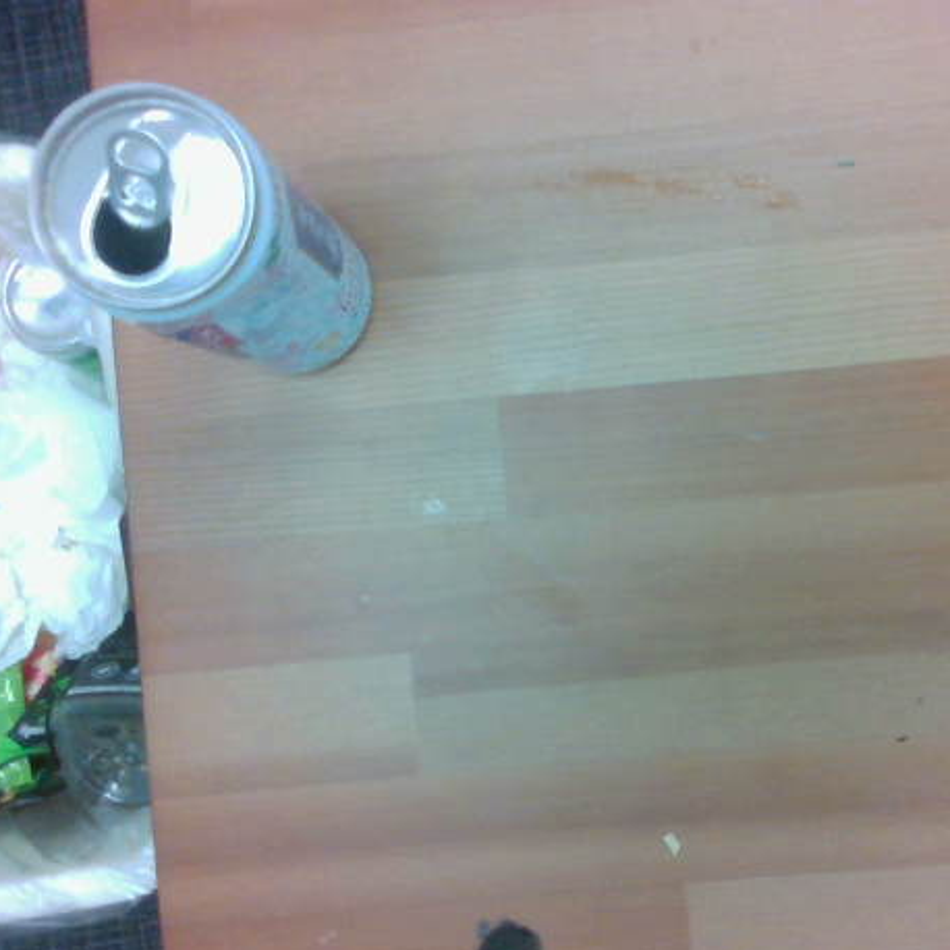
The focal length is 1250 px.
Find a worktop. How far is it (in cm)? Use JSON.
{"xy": [756, 583], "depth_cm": 43.7}
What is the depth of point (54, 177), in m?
0.30
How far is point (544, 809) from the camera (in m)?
0.44
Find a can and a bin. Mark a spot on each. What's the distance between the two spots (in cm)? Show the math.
Can: pixel (191, 225), depth ≈ 29.9 cm
Bin: pixel (32, 905), depth ≈ 50.1 cm
Offset in the image plane ≈ 26.0 cm
Depth offset = 50.1 − 29.9 = 20.2 cm
Straight-line distance = √(offset in the image plane² + depth offset²) = √(26.0² + 20.2²) = 32.9 cm
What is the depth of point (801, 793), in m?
0.43
